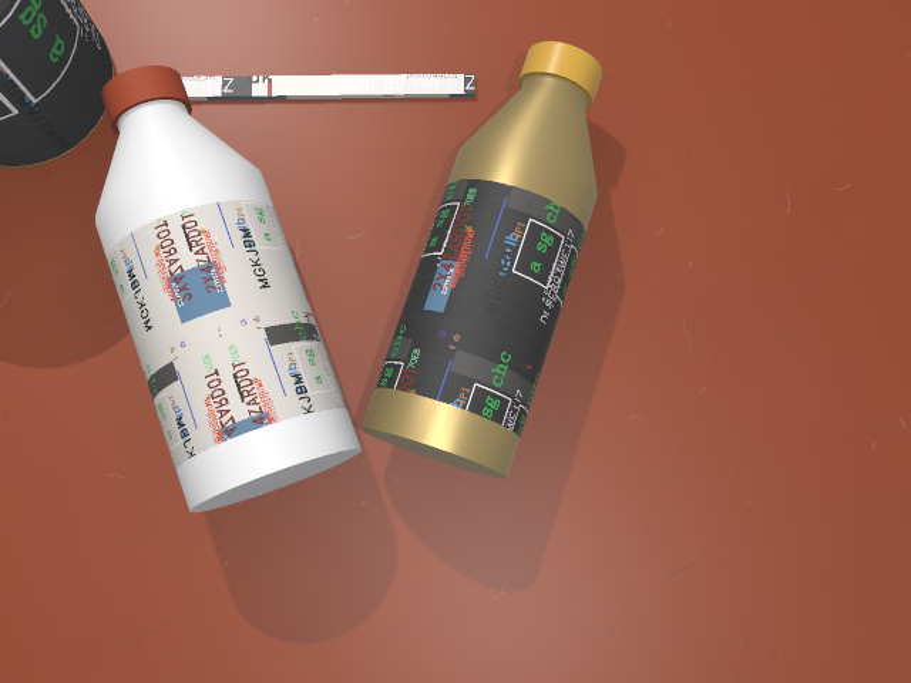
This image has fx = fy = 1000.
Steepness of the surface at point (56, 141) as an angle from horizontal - 90 deg
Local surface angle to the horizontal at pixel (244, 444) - 5 deg
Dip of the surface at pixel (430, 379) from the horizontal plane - 19 deg
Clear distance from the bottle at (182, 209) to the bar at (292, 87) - 1.5 cm
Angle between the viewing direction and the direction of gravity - 11 deg
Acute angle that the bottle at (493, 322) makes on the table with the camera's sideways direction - 72 deg
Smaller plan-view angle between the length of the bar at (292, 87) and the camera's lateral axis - 2 deg
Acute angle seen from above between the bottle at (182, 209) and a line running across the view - 69 deg
